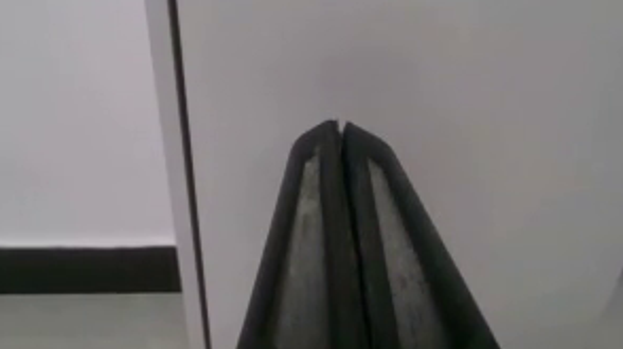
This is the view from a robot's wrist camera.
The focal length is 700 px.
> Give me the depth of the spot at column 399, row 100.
32.2 cm.
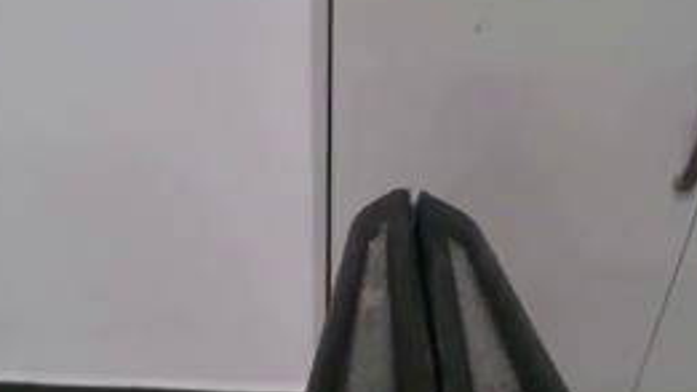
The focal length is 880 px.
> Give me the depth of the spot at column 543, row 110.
57.1 cm.
